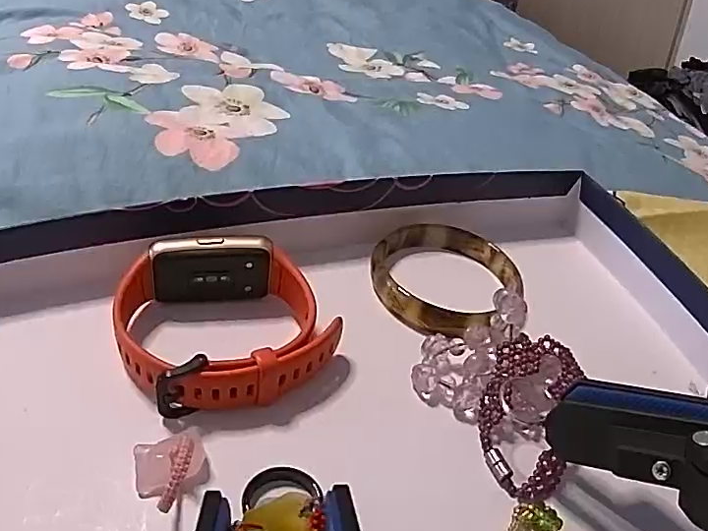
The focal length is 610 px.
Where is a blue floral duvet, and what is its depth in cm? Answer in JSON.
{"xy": [45, 62], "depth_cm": 49.6}
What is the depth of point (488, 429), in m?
0.181
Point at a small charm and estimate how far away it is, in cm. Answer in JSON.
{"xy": [165, 466], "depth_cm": 16.1}
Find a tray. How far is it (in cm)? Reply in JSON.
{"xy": [1, 519], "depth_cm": 15.3}
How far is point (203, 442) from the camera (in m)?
0.175
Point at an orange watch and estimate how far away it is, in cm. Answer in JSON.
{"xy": [181, 270], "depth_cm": 20.5}
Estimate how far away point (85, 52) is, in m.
0.526
